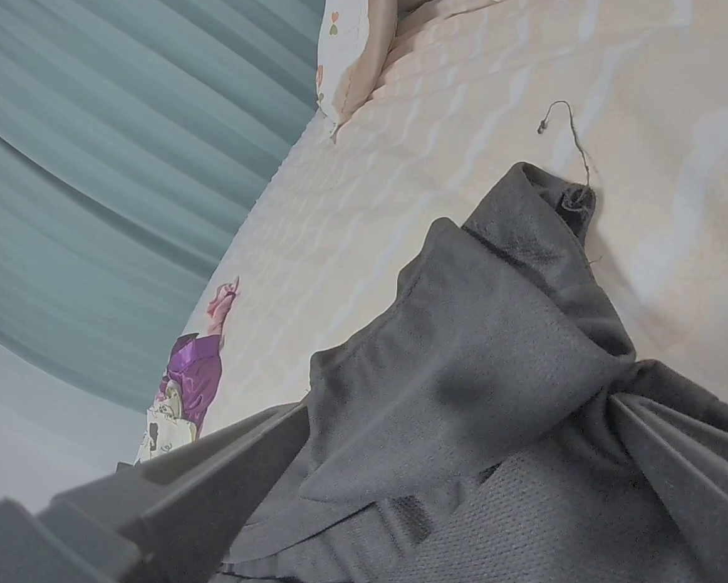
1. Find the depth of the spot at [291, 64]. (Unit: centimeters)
129.6cm, roughly.
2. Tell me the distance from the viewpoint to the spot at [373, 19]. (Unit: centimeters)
I'd estimate 44.7cm.
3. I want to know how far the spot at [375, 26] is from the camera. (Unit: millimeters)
The camera is 457mm from the spot at [375, 26].
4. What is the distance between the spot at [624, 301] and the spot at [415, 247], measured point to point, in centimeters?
Roughly 13.7cm in a straight line.
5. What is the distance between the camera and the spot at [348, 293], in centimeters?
It's 26.7cm away.
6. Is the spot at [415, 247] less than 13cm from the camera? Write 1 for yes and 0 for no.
0
